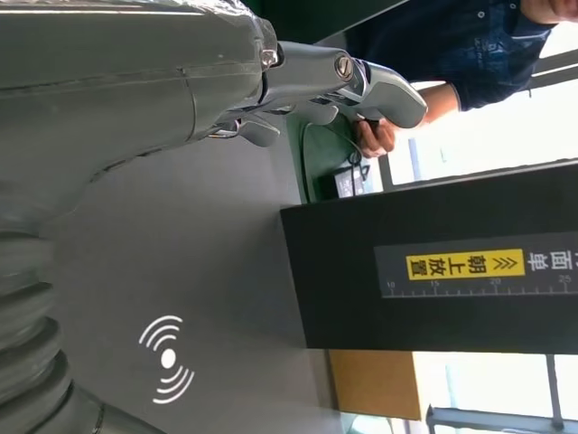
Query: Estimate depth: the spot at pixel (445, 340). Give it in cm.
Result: approximately 33 cm
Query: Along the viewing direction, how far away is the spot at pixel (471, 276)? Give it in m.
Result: approximately 0.31 m
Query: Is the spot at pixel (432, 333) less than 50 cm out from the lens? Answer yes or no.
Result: yes
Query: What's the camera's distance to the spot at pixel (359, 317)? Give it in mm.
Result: approximately 371 mm
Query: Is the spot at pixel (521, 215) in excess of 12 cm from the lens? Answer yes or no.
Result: yes
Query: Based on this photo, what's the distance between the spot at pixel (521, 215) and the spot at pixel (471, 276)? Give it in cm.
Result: approximately 6 cm
